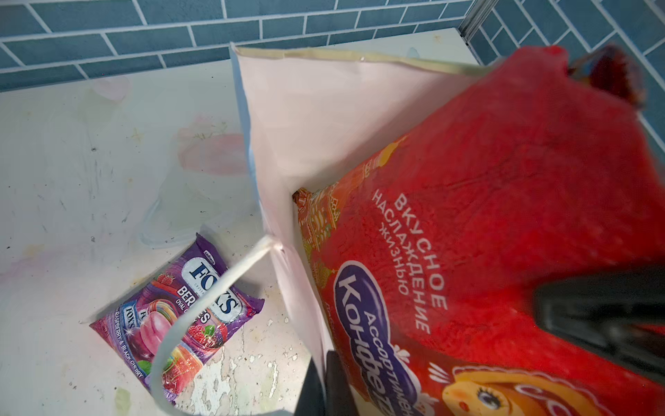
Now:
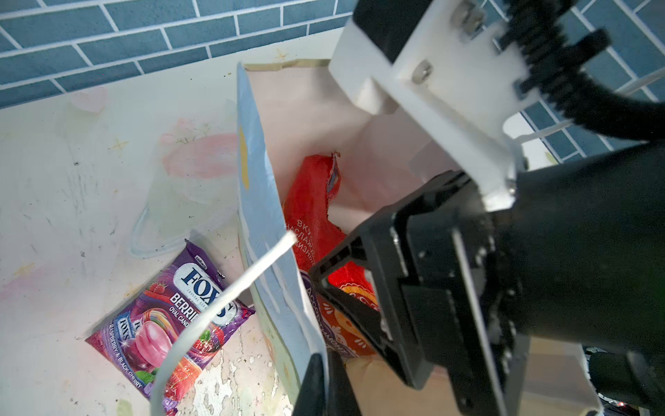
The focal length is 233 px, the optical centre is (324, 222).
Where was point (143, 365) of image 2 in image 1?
[146, 355]
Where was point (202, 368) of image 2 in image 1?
[203, 363]
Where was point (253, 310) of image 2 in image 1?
[257, 310]
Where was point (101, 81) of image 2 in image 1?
[124, 70]
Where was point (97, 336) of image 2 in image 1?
[102, 322]
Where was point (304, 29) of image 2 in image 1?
[325, 39]
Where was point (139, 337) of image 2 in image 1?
[144, 327]
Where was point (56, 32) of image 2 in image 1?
[87, 20]
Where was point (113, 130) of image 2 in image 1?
[132, 119]
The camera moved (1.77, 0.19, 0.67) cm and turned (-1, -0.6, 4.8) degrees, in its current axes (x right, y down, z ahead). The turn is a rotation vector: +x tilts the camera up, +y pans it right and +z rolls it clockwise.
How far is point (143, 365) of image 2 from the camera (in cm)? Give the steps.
In image 1: (146, 355)
Lens distortion: small, but non-square pixels can throw off triangulation
Depth ≈ 27.2 cm
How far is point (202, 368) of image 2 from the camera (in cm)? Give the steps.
In image 1: (203, 363)
Lens distortion: small, but non-square pixels can throw off triangulation
Depth ≈ 28.5 cm
